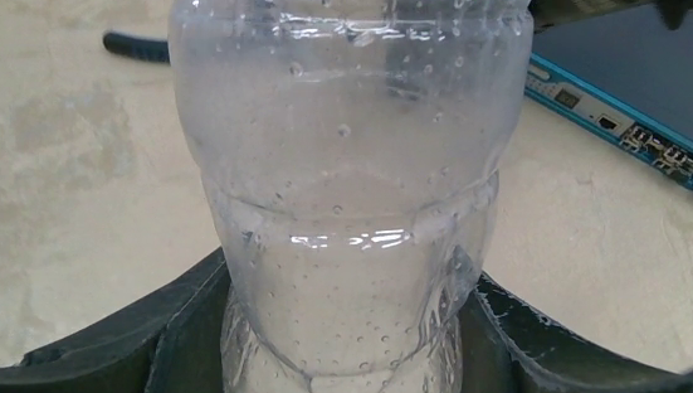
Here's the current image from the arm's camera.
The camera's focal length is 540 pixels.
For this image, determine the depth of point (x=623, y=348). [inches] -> 14.1
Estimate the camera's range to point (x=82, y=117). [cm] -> 38.3
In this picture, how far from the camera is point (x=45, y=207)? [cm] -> 35.6
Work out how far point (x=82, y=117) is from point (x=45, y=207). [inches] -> 2.7
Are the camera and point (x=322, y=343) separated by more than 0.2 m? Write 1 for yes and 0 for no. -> 0
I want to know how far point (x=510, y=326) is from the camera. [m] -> 0.088
